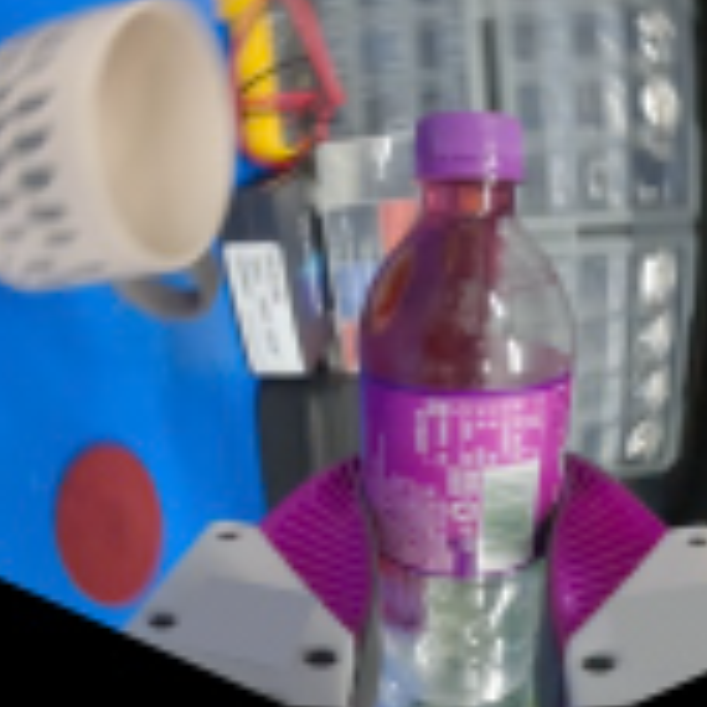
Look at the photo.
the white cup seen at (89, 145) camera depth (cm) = 12.5
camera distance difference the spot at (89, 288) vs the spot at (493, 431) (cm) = 13.4
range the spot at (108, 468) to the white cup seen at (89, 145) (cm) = 17.5
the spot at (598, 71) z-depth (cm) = 37.1
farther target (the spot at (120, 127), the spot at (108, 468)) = spot at (108, 468)
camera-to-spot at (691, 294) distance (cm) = 43.3
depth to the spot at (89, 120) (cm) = 12.3
